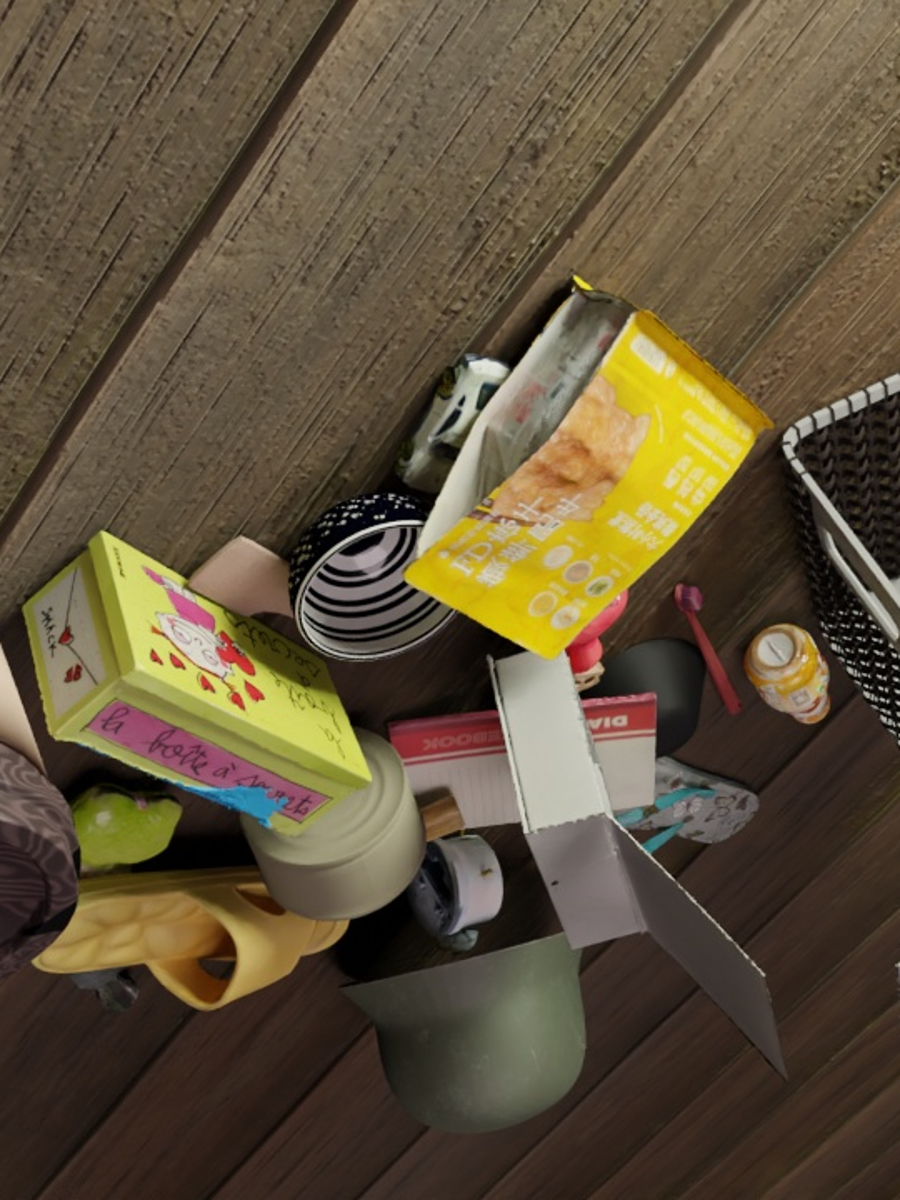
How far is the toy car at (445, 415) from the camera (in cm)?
98.1
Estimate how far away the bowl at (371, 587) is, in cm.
100.3
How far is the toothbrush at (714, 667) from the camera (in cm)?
126.9
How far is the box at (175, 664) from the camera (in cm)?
98.9
